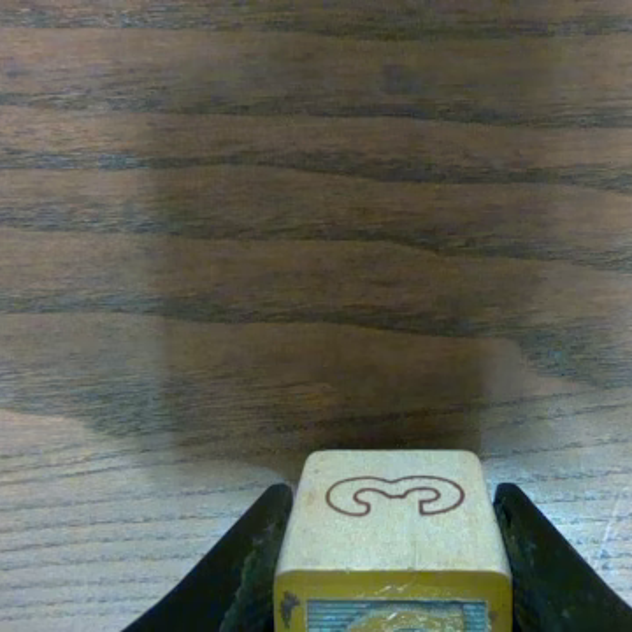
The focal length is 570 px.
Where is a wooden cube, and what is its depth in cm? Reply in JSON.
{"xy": [392, 562], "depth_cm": 7.3}
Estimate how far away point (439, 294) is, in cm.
10.2
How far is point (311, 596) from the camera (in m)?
0.072
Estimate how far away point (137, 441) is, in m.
0.104
